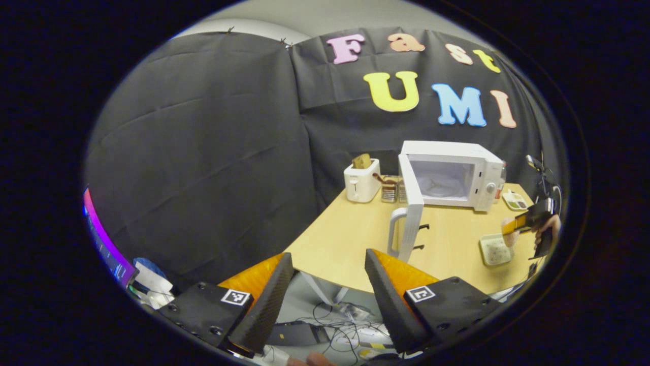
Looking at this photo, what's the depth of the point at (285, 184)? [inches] 38.5 inches
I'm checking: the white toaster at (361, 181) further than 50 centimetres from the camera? yes
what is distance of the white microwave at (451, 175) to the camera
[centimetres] 63.3 centimetres
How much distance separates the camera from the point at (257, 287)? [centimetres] 7.6 centimetres
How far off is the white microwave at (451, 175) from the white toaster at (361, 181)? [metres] 0.480 metres
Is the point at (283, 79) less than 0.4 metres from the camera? no
